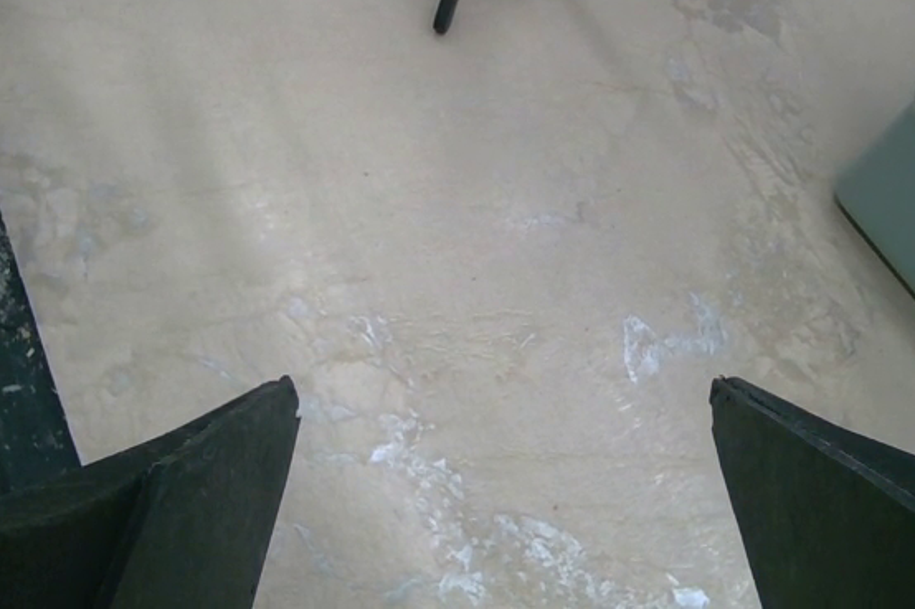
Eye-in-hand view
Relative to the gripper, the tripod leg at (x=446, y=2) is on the left.
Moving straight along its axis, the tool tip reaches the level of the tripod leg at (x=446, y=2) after 30 centimeters.
